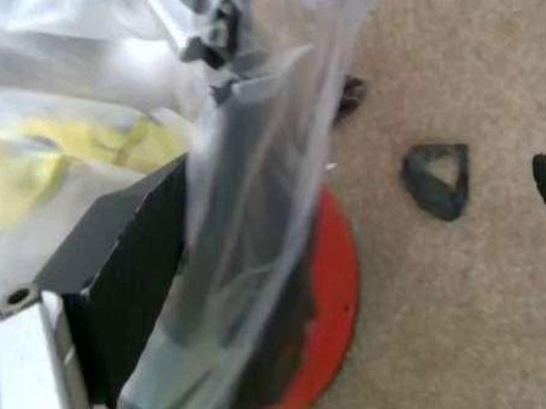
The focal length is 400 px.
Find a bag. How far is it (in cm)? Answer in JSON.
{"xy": [121, 46], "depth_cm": 13.2}
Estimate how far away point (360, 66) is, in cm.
43.3
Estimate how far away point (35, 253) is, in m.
0.14
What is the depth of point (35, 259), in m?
0.14
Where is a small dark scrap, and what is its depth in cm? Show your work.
Pixel: (436, 180)
Edge pixels: (405, 181), (468, 181)
Span in the image = 468 − 405 = 63 px
Real span ≈ 5.7 cm
Depth = focal length × real span / span in the image = 400 × 5.7 / 63 = 36.2 cm
